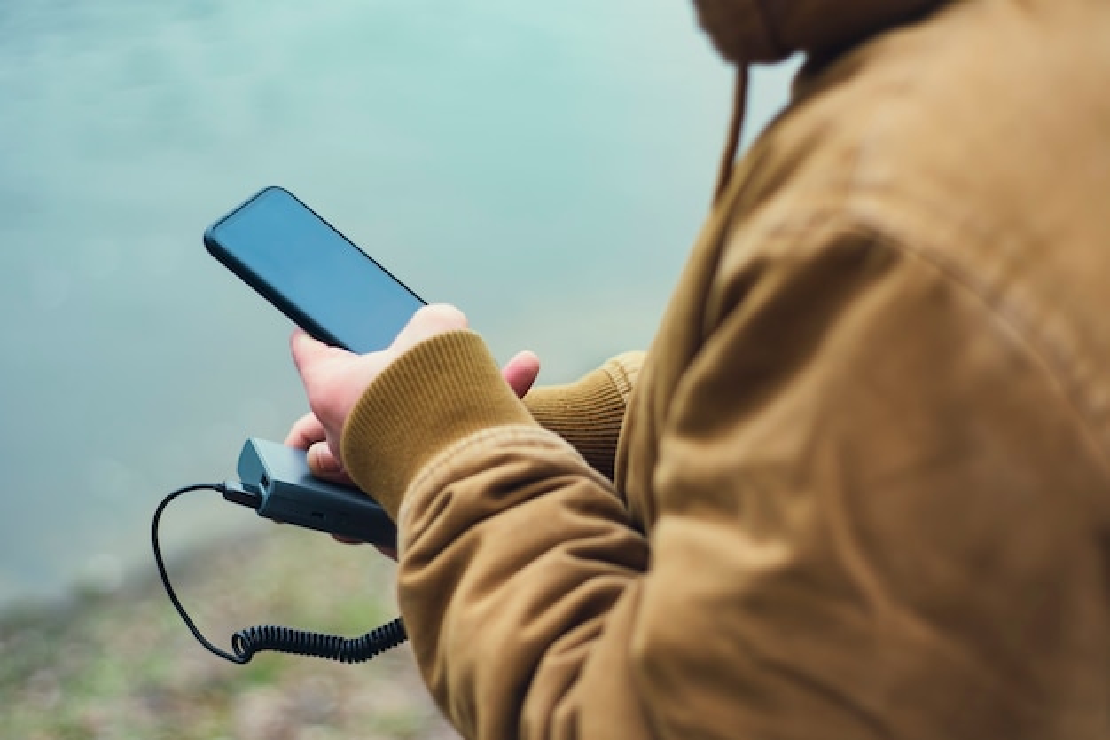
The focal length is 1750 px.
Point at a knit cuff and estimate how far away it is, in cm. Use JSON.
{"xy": [424, 412], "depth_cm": 89.4}
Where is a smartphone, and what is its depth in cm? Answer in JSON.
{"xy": [311, 272], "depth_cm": 112.1}
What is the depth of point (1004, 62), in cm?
69.3
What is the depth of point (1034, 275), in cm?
67.8
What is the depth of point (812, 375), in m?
0.710
